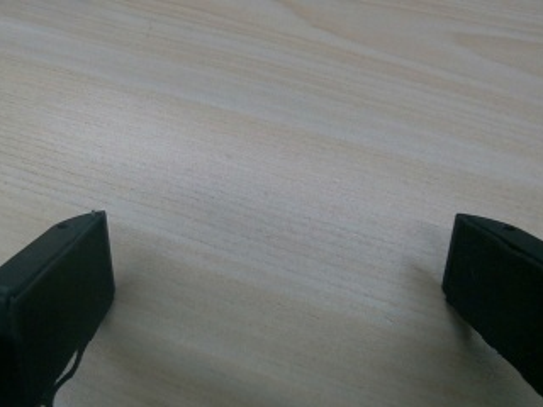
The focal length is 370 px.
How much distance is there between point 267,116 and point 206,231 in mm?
47

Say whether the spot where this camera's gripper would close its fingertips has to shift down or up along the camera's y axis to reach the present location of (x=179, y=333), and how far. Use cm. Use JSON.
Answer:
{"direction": "down", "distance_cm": 2.6}

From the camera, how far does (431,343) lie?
0.312 feet

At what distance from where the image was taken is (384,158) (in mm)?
121

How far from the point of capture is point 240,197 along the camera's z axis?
11.1cm

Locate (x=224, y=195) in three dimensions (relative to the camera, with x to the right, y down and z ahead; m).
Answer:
(-0.014, -0.002, 0.111)

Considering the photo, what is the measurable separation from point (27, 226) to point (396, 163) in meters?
0.113

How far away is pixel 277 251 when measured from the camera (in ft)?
0.340

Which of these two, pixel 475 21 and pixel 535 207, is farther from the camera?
pixel 475 21

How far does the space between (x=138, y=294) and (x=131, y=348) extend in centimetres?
1.4

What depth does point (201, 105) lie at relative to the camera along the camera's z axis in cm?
12.7

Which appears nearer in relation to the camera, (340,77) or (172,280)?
(172,280)

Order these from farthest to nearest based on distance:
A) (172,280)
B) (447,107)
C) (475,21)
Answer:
(475,21) > (447,107) > (172,280)

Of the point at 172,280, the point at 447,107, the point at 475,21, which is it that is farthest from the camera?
the point at 475,21

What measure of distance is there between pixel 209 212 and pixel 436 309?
6.7cm

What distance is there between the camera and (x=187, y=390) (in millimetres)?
86

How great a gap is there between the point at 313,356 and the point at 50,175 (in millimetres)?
94

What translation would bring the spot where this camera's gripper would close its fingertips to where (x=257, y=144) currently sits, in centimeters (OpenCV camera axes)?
(-0.5, -2.5, 0.7)

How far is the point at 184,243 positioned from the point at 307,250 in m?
0.035

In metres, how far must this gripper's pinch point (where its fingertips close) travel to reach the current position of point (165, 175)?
0.037

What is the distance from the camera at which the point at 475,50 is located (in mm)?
147

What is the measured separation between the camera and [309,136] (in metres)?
0.123

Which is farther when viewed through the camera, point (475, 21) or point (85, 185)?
point (475, 21)

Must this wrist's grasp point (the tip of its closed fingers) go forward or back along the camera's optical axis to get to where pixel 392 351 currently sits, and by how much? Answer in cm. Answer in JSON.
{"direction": "back", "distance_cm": 1.9}

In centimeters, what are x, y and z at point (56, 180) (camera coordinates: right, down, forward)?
(-6.7, -0.7, 11.0)

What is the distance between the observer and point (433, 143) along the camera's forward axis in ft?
0.409

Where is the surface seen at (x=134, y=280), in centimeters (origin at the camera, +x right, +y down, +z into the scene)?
(-3.7, 2.1, 9.7)
